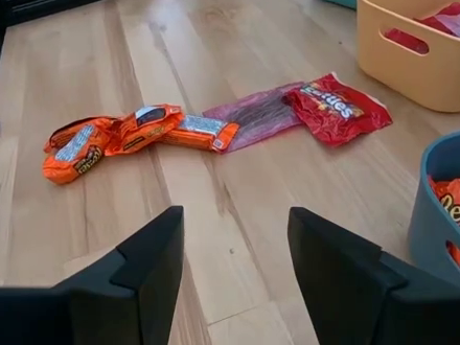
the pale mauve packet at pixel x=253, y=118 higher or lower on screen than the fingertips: higher
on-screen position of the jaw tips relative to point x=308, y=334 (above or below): above
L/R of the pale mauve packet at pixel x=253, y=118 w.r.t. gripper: right
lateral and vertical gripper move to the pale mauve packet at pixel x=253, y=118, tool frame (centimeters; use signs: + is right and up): [3.4, -2.3]
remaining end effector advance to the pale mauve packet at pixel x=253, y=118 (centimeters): 22.4
